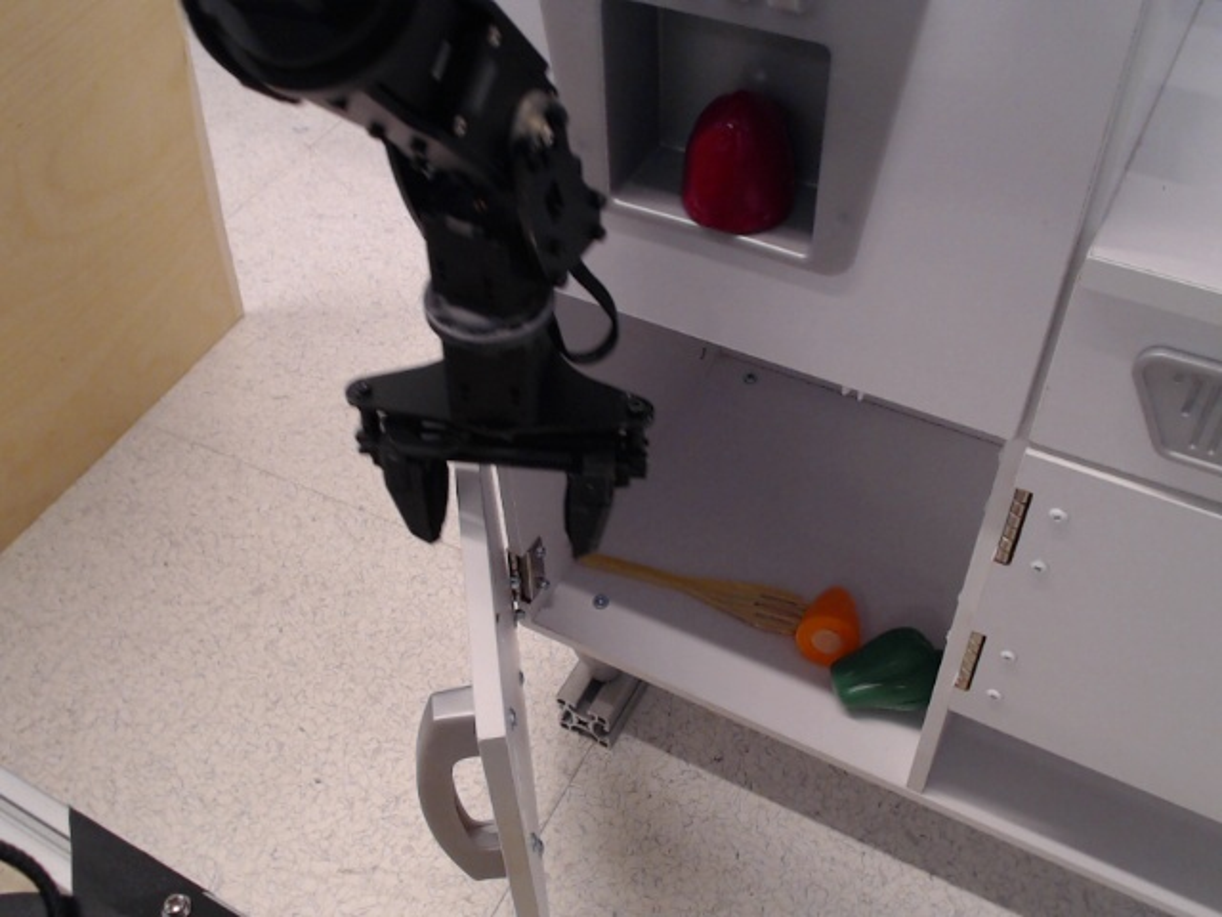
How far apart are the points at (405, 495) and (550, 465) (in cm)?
5.2
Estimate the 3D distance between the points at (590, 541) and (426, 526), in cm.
6.0
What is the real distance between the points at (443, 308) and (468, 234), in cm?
3.3
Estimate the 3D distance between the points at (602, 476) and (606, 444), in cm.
1.1
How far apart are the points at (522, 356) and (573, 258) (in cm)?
3.4
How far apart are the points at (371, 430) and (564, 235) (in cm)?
11.2
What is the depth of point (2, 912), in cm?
25.3
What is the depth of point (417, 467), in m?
0.393
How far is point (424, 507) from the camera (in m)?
0.410
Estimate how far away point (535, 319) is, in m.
0.345
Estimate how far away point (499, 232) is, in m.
0.318
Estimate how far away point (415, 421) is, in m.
0.395
